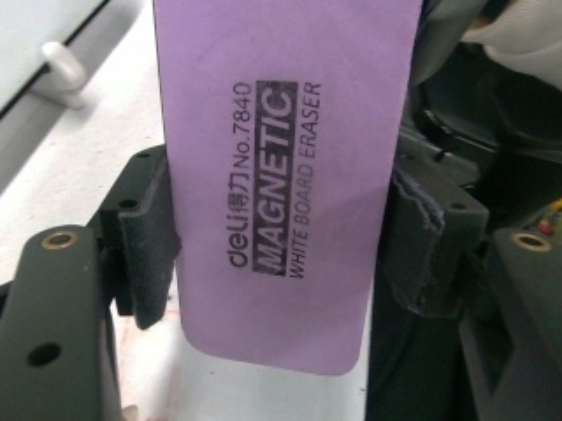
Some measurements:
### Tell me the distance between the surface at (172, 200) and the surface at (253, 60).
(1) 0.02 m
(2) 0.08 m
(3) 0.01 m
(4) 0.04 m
4

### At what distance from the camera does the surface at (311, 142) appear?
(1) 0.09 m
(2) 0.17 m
1

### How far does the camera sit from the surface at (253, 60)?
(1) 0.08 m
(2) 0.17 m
1

